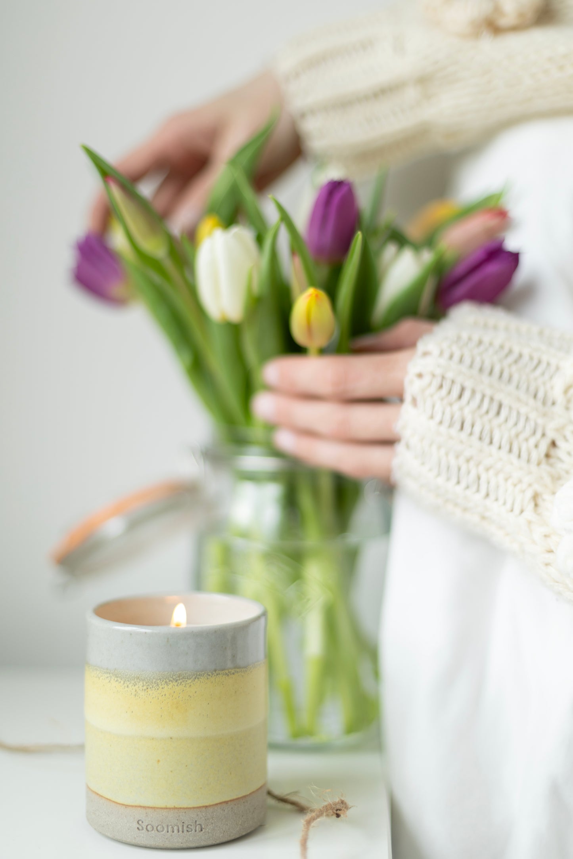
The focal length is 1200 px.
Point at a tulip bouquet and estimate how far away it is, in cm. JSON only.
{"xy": [268, 322], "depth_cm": 60.5}
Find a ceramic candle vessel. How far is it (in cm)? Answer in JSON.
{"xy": [176, 720], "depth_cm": 48.8}
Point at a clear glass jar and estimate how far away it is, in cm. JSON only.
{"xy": [303, 582], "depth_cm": 63.7}
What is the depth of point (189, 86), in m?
0.77
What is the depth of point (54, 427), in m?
0.77
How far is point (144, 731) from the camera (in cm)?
48.8
